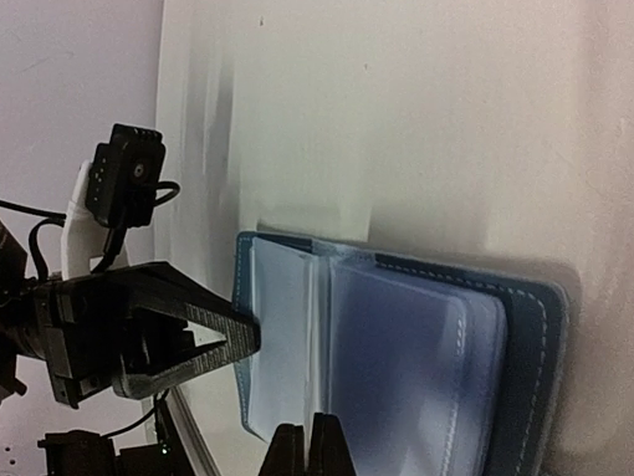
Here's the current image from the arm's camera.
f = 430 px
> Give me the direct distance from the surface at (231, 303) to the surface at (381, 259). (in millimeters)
approx. 107 mm
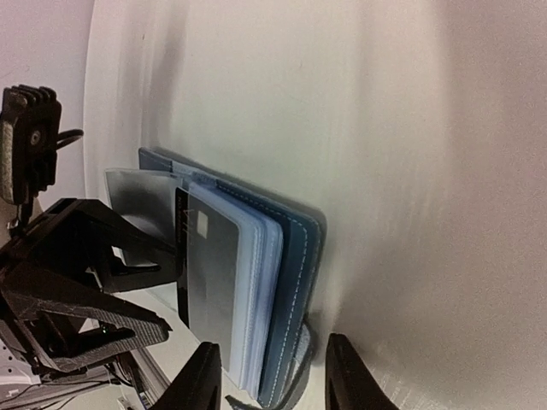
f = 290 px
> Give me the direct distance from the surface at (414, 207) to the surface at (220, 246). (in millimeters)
approx. 76 mm
